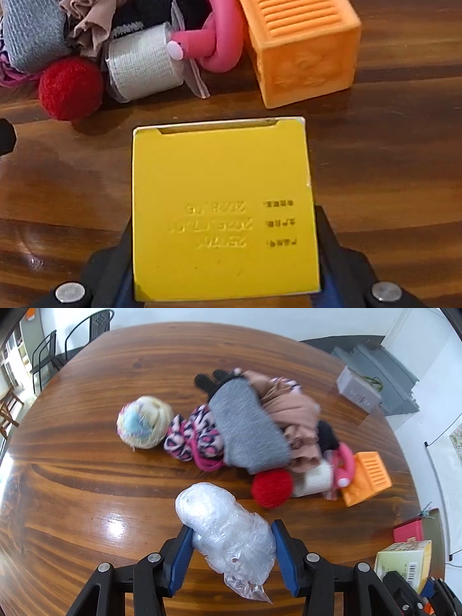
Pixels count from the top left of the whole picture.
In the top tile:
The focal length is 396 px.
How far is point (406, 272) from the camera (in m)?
0.165
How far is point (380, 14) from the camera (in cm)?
25.2
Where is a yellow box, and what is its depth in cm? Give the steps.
Pixel: (225, 211)
Edges: (132, 216), (313, 204)
Size in the image = √((313 - 132)² + (216 - 204)²) = 181 px
Physical size ≈ 4.3 cm
Distance = focal length · physical size / size in the image = 396 · 4.3 / 181 = 9.4 cm
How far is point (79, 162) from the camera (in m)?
0.228
